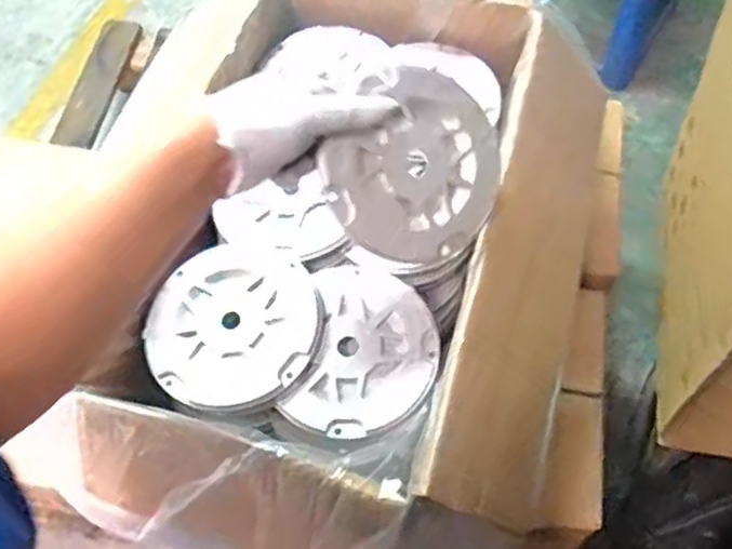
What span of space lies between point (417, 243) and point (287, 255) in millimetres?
136

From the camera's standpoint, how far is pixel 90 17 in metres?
1.730

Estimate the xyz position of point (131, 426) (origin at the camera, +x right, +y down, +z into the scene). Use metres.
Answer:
(-0.160, 0.104, 0.513)

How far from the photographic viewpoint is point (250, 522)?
20.87 inches

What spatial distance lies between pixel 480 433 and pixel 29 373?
0.297 metres

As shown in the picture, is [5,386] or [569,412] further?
[569,412]

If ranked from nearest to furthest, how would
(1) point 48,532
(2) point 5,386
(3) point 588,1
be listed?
(2) point 5,386 < (1) point 48,532 < (3) point 588,1

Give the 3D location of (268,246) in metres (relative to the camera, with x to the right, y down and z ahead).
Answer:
(-0.081, -0.023, 0.622)

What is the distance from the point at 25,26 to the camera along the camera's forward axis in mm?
1732

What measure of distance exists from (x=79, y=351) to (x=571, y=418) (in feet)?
1.525

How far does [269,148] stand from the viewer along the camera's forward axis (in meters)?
0.457

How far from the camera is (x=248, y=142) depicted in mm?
447

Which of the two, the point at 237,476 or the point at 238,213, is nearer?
the point at 237,476

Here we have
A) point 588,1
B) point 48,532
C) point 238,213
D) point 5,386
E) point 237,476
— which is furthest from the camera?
point 588,1

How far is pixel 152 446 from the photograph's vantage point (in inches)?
20.20

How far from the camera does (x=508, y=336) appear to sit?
557mm

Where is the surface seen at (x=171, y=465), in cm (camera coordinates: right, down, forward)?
(-13.5, 13.2, 51.8)

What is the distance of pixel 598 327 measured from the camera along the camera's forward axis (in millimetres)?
730

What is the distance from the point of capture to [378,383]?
56.7 cm

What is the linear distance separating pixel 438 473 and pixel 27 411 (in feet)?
0.833

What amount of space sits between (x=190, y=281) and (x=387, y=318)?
16.3 centimetres
